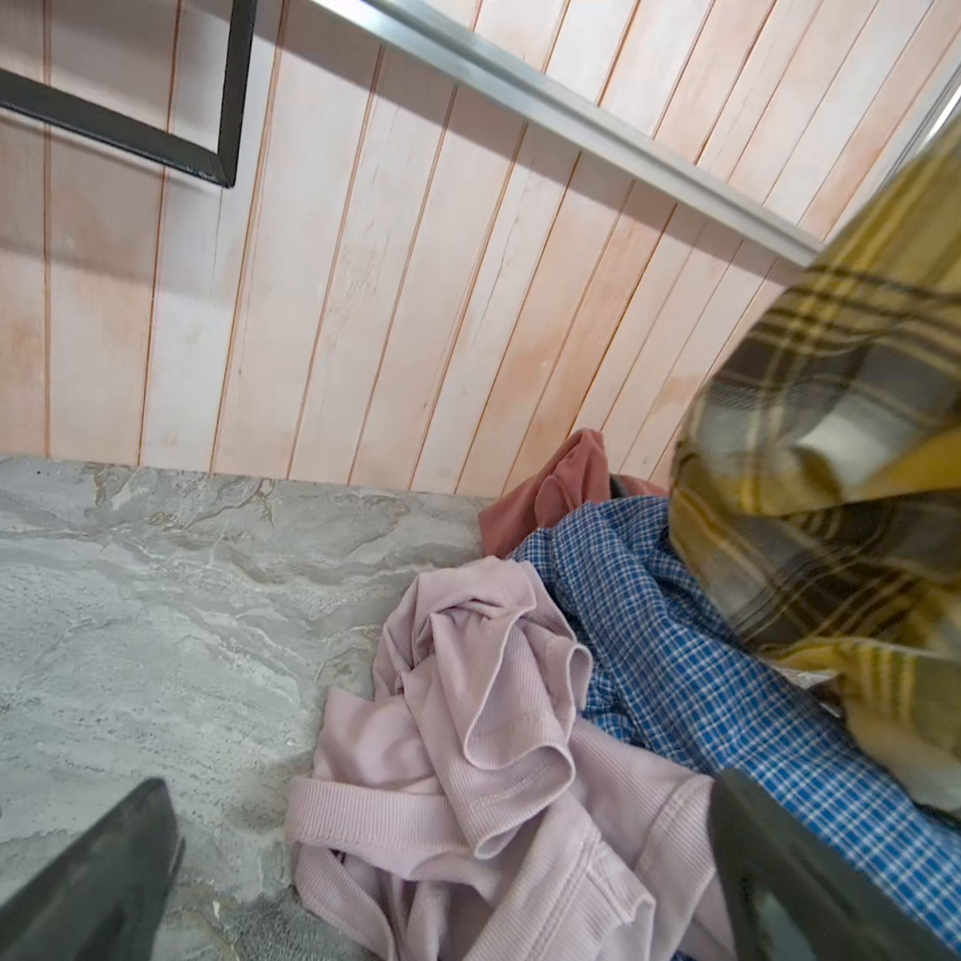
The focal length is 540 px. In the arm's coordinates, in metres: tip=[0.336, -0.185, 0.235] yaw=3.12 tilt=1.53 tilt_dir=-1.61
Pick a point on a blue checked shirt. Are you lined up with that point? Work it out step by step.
Blue checked shirt: pixel (685, 665)
Spot straight below the gripper: below the picture
Gap right in the picture: about 0.140 m
Gap up in the picture: about 0.121 m
Picture right, in the arm's axes = (cos(yaw), sin(yaw)) = (cos(3.12), sin(3.12)) = (-1.000, 0.022)
Picture up, in the arm's axes = (-sin(yaw), cos(yaw)) = (-0.022, -1.000)
Move = gap right * picture right + gap up * picture up = 0.140 * (-1.000, 0.022) + 0.121 * (-0.022, -1.000) = (-0.143, -0.118) m
New position = tip + move = (0.336, -0.185) + (-0.143, -0.118) = (0.193, -0.303) m
Distance to move = sqrt((-0.143)^2 + (-0.118)^2) = 0.185 m
Lined up (within 0.02 m)? 0.185 >= 0.02, so no
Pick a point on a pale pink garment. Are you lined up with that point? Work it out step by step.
Pale pink garment: pixel (478, 749)
Spot straight below the gripper: below the picture
Gap right in the picture: about 0.067 m
Gap up in the picture: about 0.118 m
Picture right, in the arm's axes = (cos(yaw), sin(yaw)) = (cos(3.12), sin(3.12)) = (-1.000, 0.022)
Picture up, in the arm's axes = (-sin(yaw), cos(yaw)) = (-0.022, -1.000)
Move = gap right * picture right + gap up * picture up = 0.067 * (-1.000, 0.022) + 0.118 * (-0.022, -1.000) = (-0.070, -0.117) m
New position = tip + move = (0.336, -0.185) + (-0.070, -0.117) = (0.266, -0.302) m
Distance to move = sqrt((-0.070)^2 + (-0.117)^2) = 0.136 m
Lined up (within 0.02 m)? 0.136 >= 0.02, so no
